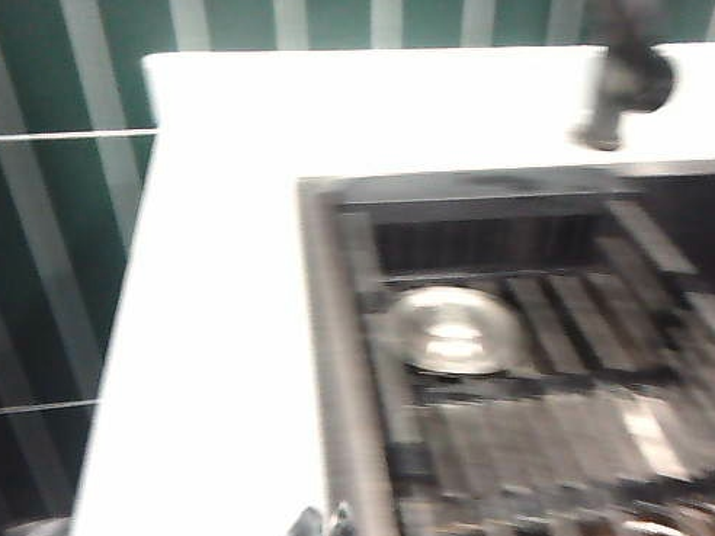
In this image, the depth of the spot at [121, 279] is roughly 62.7cm.
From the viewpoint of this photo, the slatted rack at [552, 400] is 39.1cm away.
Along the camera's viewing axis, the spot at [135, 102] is 54.1cm out.
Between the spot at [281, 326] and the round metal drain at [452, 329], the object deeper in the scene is the round metal drain at [452, 329].
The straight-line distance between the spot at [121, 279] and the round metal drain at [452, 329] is 35.1cm.
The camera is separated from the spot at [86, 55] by 51.6cm.
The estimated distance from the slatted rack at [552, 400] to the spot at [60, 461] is 58.3cm.
